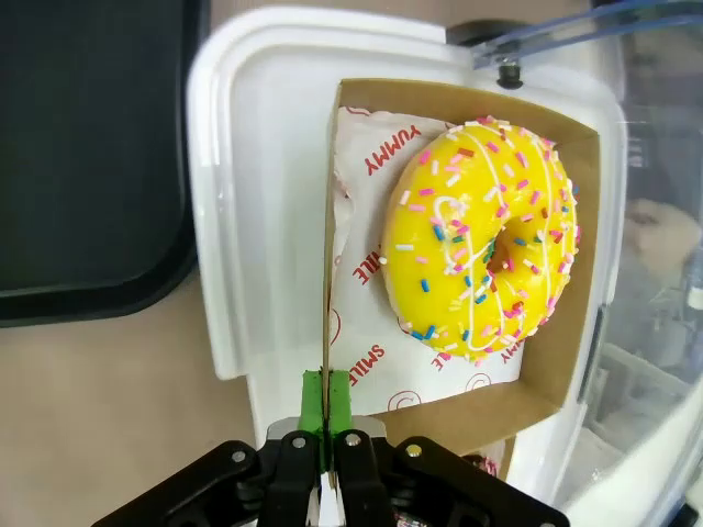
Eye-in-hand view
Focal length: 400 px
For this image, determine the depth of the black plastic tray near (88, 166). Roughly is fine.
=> It's 16cm away.
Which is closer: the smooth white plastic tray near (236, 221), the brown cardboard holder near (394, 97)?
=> The brown cardboard holder is nearer.
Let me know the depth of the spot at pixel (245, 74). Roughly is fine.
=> It's about 16cm away.
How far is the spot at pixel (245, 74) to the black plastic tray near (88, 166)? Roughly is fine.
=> approx 9cm
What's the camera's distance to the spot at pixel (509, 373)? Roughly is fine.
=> Maybe 20cm.
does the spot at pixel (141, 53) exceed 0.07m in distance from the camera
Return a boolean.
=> True
